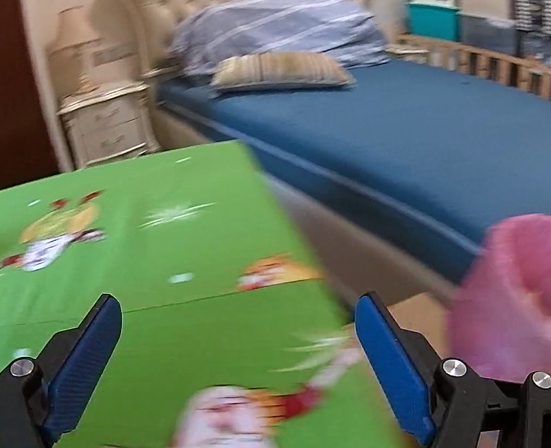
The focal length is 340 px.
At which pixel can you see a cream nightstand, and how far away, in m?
[105, 122], 1.473 m

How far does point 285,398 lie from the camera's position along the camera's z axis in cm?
17.5

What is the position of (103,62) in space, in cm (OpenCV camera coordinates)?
(-98.7, -94.7, 162.3)

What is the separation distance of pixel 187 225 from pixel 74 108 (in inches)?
57.63

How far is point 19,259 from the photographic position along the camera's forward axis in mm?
276

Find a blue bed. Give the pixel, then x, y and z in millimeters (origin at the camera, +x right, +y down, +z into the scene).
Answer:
(400, 144), at (315, -193, 785)

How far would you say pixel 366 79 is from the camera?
141.7 cm

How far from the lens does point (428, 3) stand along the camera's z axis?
96.05 inches

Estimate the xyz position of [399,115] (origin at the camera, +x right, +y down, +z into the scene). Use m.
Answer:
(0.393, -0.331, 0.969)

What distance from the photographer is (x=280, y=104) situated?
1.089 metres

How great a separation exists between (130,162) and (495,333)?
47.5 cm

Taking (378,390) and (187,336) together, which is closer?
(378,390)

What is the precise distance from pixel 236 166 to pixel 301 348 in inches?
10.56

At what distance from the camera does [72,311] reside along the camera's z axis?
22.5 centimetres

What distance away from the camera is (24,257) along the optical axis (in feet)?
0.914

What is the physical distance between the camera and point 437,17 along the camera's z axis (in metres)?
2.441

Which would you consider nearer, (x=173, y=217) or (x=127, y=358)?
(x=127, y=358)

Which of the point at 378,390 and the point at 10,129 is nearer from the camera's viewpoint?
the point at 378,390

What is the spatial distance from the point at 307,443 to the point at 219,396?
0.189 ft
